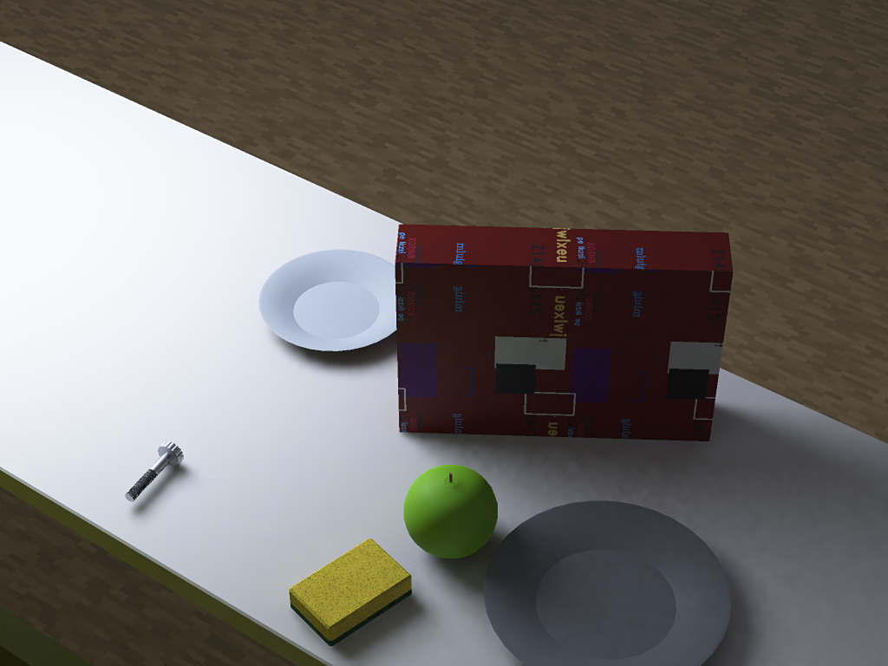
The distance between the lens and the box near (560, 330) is 5.2 ft.
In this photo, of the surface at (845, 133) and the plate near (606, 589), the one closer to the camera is the plate near (606, 589).
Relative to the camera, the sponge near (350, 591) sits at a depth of 5.0 ft.
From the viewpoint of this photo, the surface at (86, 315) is 5.9 ft away.
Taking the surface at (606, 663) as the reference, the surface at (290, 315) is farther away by 1.0 ft.
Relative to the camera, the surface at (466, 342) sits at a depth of 5.3 ft.
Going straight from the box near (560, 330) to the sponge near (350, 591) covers 1.0 ft.
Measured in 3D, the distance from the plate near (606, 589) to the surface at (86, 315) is 2.0 ft.
